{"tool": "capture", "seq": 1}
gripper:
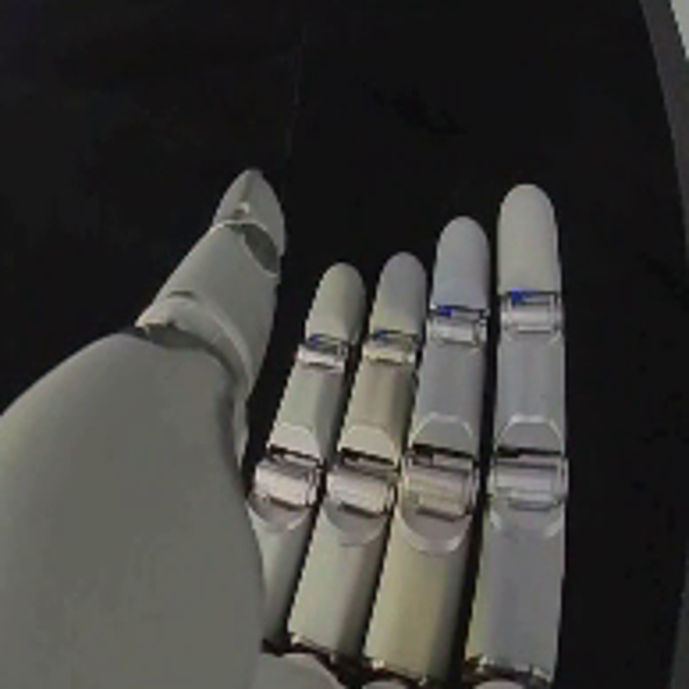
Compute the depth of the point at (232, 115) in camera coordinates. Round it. around 51 cm
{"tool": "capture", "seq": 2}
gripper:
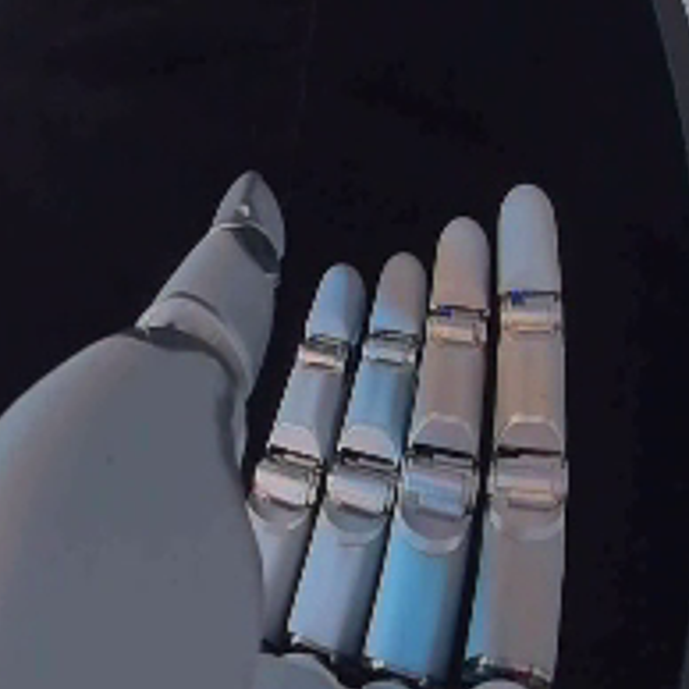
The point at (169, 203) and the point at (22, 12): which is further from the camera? the point at (22, 12)
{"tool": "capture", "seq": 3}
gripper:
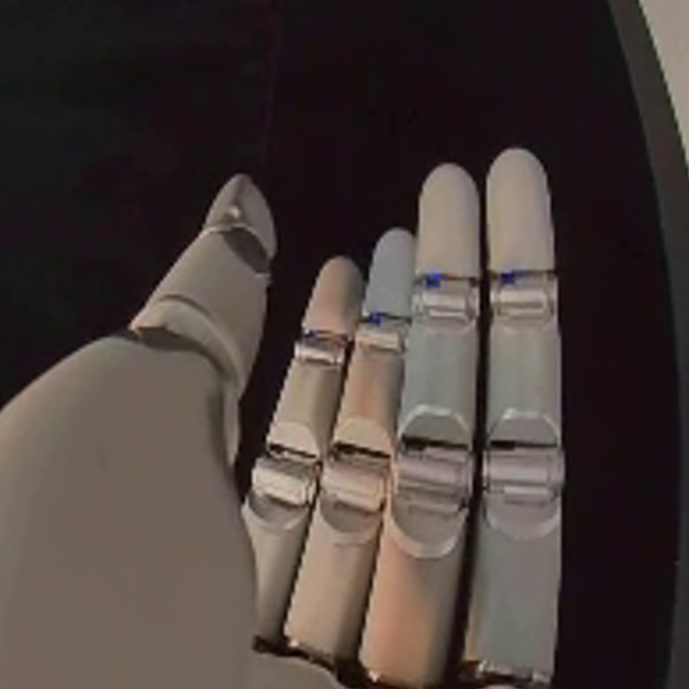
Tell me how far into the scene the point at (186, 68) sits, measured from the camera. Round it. around 54 cm
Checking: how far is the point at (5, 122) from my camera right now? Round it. around 58 cm
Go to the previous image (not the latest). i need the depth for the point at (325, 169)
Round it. around 47 cm
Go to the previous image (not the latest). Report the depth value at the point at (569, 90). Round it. around 49 cm
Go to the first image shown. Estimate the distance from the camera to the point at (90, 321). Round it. around 48 cm
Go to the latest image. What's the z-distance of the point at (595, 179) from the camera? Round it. around 47 cm
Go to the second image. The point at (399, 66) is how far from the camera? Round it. around 48 cm
